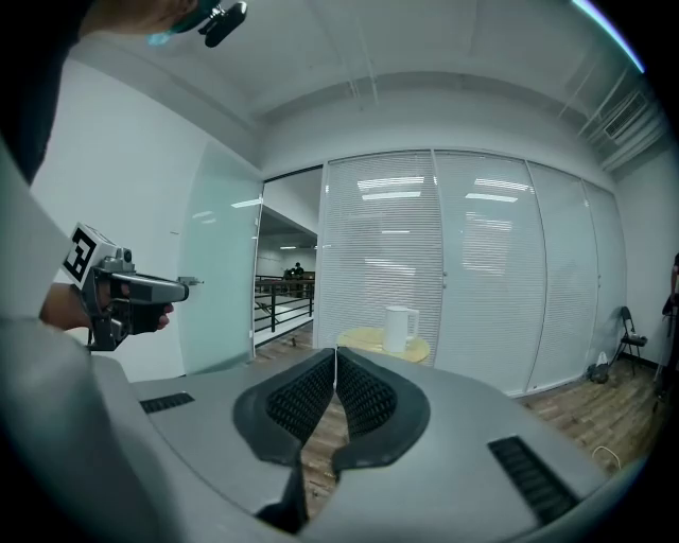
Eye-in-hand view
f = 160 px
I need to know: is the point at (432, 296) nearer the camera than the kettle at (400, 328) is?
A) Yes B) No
B) No

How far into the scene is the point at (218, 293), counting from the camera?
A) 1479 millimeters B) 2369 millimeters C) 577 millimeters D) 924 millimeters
A) 1479 millimeters

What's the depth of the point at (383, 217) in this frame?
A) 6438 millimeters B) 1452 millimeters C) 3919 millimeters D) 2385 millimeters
B) 1452 millimeters

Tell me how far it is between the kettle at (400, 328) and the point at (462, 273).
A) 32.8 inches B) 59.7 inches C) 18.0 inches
A) 32.8 inches

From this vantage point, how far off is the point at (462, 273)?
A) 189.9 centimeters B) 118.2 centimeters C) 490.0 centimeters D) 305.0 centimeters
B) 118.2 centimeters

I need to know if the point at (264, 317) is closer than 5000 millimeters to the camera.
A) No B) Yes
B) Yes

